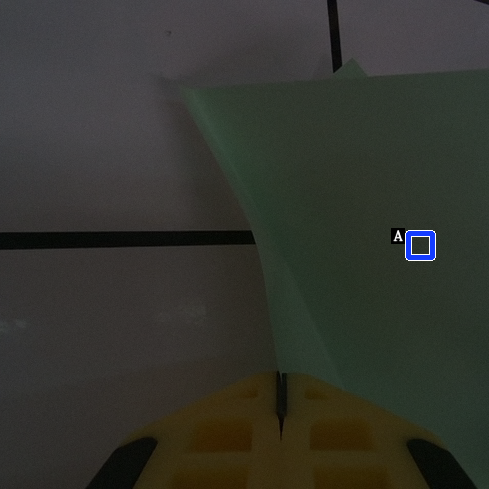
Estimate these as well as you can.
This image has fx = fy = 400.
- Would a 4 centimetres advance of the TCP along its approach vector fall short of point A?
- Yes.
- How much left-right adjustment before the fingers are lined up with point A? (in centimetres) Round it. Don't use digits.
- Five centimetres to the right.
